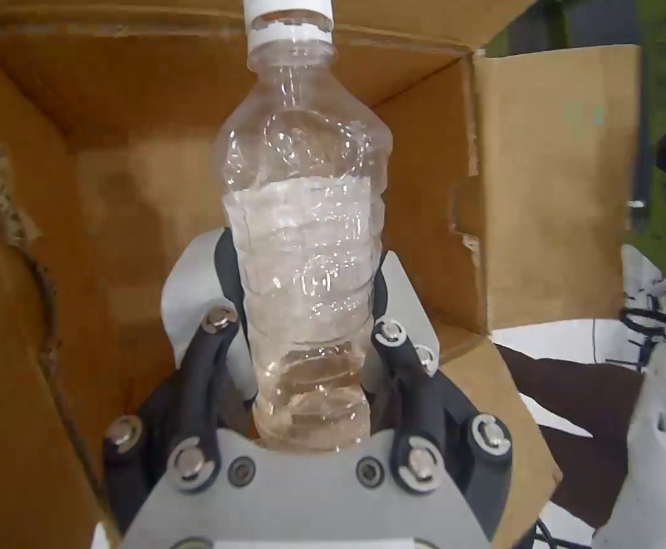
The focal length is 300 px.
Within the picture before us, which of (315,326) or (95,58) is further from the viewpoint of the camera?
(95,58)

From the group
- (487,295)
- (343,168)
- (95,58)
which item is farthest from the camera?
(487,295)

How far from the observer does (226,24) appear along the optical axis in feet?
0.46

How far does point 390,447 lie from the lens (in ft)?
0.22

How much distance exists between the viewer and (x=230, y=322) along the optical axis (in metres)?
0.09

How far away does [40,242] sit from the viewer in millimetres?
136

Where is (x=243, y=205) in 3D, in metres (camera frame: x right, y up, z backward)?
(-0.030, 0.023, -0.100)

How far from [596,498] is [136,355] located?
0.90m

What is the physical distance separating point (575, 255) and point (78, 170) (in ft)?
1.40

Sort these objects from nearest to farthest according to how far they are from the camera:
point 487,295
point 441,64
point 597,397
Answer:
point 441,64
point 487,295
point 597,397

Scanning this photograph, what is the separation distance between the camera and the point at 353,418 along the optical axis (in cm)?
12.2

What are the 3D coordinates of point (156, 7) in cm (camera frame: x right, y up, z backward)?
(-8.0, 12.2, -12.0)

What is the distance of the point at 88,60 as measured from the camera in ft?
0.45

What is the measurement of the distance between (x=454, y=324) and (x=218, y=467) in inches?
11.11

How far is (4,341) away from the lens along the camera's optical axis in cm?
9.9

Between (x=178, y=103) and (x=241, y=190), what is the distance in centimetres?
16.8

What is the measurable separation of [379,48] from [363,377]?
0.20 meters

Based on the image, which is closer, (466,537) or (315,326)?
(466,537)

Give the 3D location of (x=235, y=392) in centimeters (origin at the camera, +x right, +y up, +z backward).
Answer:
(-3.0, -3.6, -9.1)

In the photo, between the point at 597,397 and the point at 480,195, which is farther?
the point at 597,397

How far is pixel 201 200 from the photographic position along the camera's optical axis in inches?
11.23

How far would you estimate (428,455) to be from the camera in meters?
0.06

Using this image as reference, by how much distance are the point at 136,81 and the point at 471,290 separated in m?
0.30
